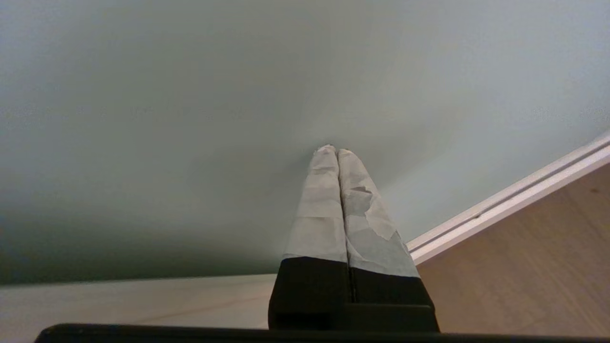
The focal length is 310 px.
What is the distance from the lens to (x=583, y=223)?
76.2 cm

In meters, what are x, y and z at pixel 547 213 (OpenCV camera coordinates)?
(0.638, 0.109, 0.791)

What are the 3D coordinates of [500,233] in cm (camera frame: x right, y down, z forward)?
(52.1, 16.4, 80.4)

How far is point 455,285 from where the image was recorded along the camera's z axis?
79.3 centimetres

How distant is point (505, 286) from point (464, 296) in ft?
0.337

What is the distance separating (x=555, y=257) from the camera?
0.754 m

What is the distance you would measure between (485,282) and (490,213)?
185mm

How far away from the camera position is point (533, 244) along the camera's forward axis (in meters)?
0.777

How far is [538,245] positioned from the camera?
773 millimetres

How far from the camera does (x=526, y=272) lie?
76.0 centimetres

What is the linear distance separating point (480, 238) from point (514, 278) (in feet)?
0.398

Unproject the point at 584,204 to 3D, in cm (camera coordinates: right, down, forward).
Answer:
(72.3, 8.3, 77.6)

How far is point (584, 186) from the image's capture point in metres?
0.789

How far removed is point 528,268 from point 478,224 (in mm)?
179

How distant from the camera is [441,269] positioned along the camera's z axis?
2.665 feet

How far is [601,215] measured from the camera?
75.8 centimetres
